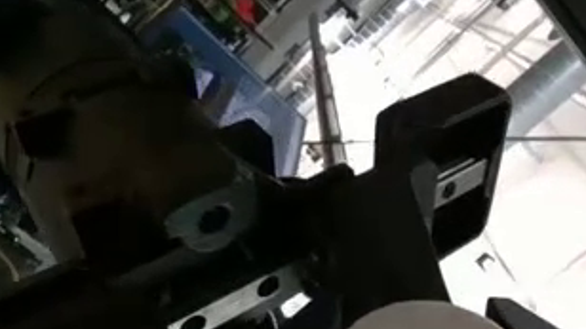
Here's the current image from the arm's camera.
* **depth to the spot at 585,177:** 354 cm.
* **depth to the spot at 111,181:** 15 cm.
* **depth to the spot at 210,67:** 133 cm.
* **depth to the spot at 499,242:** 390 cm.
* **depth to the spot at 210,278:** 15 cm.
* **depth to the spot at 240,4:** 479 cm.
